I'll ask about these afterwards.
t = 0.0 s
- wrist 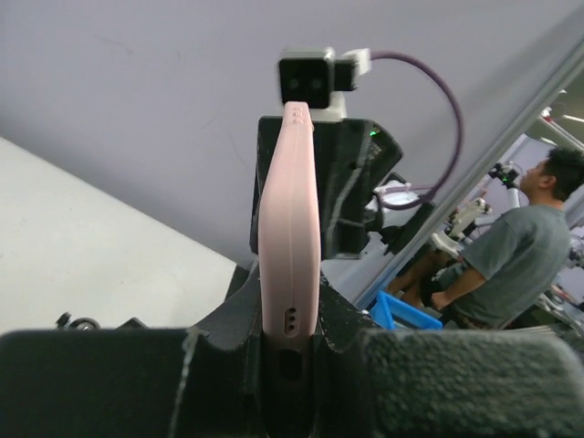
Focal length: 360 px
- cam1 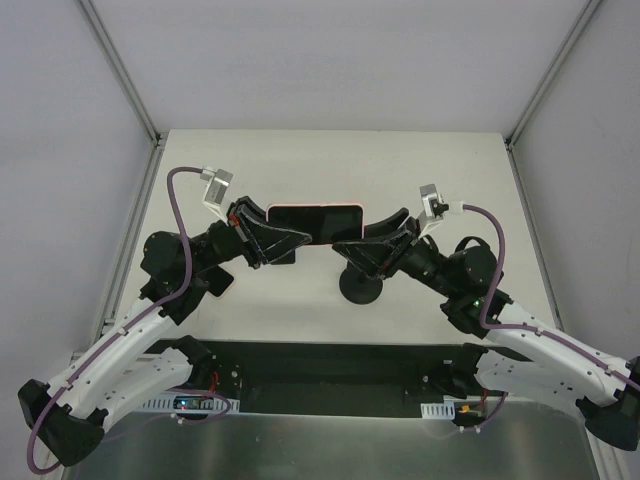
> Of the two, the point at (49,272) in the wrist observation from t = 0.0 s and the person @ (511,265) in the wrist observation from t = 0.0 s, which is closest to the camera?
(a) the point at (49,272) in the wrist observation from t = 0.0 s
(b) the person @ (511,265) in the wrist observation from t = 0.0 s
a
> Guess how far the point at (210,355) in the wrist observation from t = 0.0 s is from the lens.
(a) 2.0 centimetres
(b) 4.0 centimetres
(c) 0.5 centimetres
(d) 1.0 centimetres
b
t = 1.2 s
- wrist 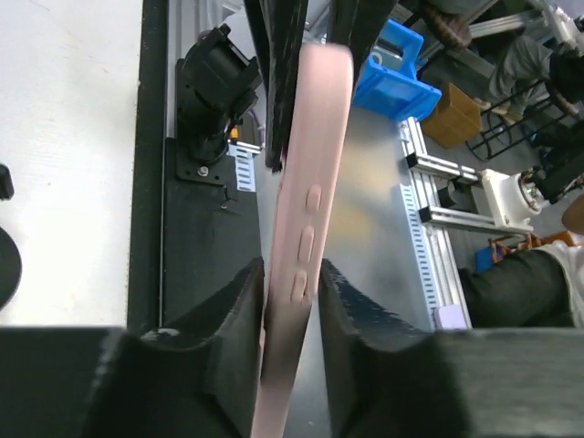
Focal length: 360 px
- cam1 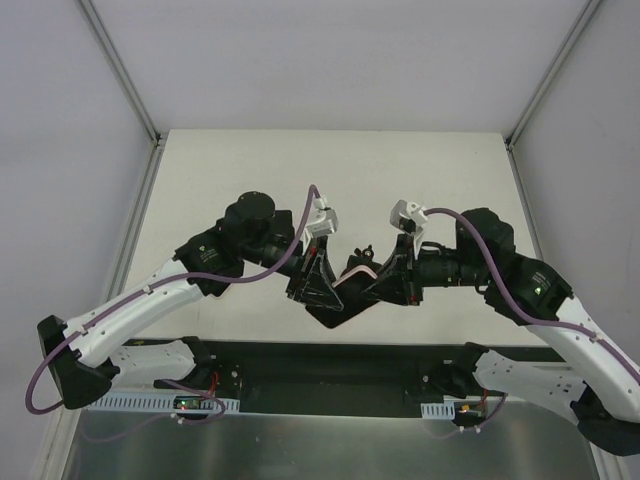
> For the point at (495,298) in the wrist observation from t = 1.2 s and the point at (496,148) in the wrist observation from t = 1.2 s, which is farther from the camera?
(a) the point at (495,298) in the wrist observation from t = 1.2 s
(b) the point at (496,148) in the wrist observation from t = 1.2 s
b
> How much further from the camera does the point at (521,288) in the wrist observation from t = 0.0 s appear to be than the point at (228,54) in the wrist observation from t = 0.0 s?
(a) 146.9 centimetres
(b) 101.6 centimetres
b
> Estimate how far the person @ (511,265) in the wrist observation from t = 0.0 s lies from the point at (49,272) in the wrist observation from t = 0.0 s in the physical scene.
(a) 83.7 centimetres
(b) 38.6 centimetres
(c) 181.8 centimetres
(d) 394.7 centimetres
c
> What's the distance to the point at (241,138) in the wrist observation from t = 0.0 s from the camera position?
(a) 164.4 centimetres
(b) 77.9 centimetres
b
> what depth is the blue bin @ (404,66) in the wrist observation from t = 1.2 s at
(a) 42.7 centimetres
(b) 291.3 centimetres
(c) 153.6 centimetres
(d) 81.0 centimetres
d
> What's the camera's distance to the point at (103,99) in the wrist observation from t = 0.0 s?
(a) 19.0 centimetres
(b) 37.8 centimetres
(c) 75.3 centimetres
c
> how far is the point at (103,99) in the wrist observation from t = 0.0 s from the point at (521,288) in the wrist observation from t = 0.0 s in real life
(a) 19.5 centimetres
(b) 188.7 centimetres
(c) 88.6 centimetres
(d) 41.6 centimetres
b
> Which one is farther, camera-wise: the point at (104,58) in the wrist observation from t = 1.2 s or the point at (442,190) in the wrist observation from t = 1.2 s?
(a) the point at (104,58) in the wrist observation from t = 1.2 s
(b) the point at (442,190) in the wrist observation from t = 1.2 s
b
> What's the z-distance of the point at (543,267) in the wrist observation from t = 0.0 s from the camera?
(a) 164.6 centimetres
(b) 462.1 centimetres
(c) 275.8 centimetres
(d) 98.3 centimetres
a
